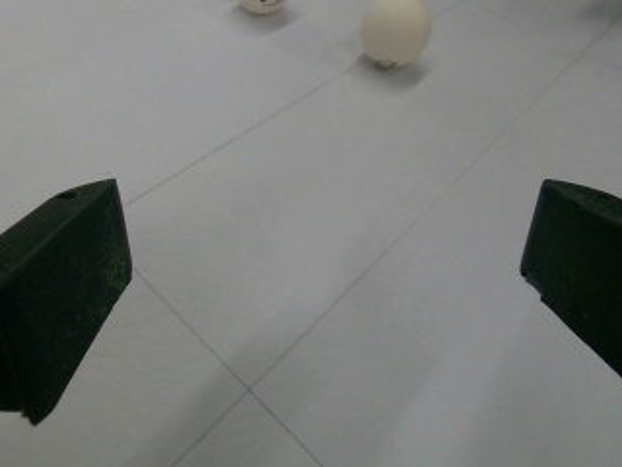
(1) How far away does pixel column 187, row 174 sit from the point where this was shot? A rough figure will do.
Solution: 0.18m.
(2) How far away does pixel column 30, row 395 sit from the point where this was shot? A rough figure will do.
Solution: 0.06m.
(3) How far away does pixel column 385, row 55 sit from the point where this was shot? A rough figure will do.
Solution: 0.24m.
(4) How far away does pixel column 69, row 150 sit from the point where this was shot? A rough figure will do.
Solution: 0.19m.
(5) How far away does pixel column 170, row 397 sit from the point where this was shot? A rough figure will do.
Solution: 0.13m.
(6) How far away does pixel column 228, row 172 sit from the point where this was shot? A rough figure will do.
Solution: 0.19m.
